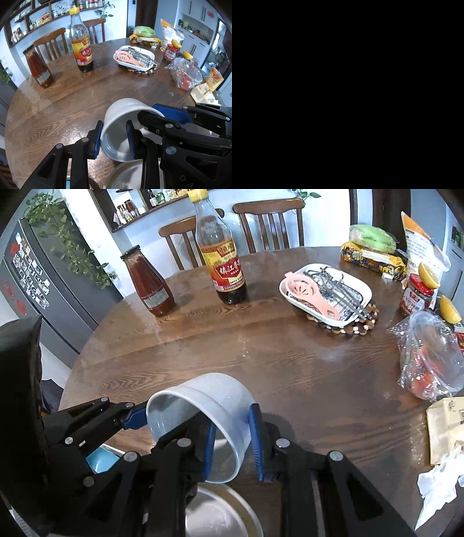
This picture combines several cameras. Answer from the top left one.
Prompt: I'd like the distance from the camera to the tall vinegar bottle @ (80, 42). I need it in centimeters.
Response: 21.6cm

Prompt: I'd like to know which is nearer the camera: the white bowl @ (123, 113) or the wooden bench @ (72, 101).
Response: The white bowl

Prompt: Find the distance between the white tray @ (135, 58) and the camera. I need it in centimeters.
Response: 29.9cm

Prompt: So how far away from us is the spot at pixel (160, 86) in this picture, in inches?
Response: 11.1in

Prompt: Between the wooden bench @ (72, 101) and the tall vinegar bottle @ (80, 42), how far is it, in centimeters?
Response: 18.4cm

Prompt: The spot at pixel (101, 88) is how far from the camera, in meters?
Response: 0.274m

